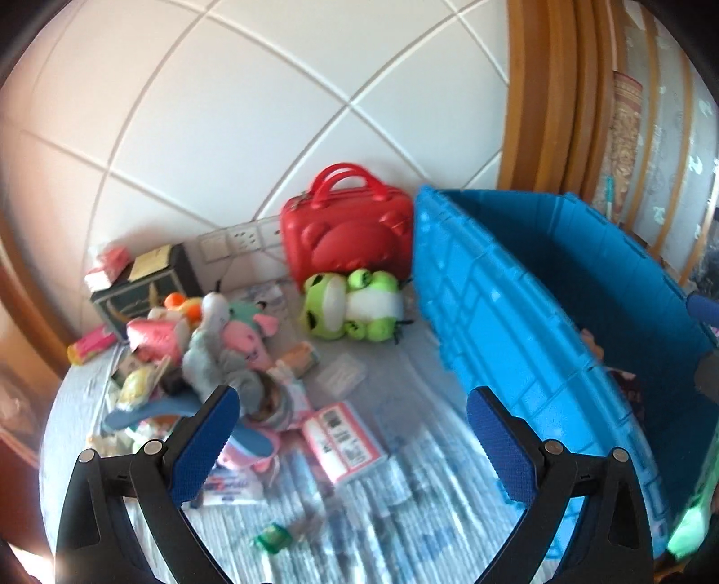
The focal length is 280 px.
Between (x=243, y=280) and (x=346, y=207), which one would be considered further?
(x=243, y=280)

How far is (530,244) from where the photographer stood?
1.778 feet

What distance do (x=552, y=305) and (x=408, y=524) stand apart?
362 millimetres

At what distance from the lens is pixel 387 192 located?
1.820 ft

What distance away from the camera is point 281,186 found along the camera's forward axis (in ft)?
1.986

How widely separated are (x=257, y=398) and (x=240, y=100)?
589 millimetres

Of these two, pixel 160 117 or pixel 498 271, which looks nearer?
pixel 498 271

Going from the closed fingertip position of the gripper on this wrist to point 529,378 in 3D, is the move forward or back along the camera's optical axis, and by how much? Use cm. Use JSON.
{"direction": "forward", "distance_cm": 9.5}

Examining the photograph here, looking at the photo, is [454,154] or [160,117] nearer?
[160,117]

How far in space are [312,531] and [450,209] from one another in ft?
1.706

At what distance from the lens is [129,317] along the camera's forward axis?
21.04 inches

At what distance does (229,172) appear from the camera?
0.541m

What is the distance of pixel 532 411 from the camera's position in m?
0.222

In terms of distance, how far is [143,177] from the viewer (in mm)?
458

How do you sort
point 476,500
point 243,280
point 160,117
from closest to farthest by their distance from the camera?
point 476,500 → point 160,117 → point 243,280

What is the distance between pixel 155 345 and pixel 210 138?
17.66 inches

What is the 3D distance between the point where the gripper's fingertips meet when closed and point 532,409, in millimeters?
209

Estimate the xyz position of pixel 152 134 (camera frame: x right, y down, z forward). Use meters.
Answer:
(-0.454, -0.387, 0.403)

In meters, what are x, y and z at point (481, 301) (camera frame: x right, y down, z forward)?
(0.147, -0.007, 0.302)

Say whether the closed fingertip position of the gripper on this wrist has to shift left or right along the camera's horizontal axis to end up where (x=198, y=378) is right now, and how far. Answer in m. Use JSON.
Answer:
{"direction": "left", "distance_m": 0.225}

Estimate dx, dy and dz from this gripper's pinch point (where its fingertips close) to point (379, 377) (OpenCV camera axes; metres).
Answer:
(0.046, 0.099, 0.389)

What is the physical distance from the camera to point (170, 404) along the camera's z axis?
1.084 feet

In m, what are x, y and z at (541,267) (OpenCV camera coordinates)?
(0.474, -0.101, 0.589)

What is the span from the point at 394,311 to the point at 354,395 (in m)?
0.186

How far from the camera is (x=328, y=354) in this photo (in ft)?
1.843

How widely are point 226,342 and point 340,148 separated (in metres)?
0.499

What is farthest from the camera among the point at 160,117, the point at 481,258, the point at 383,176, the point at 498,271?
the point at 383,176
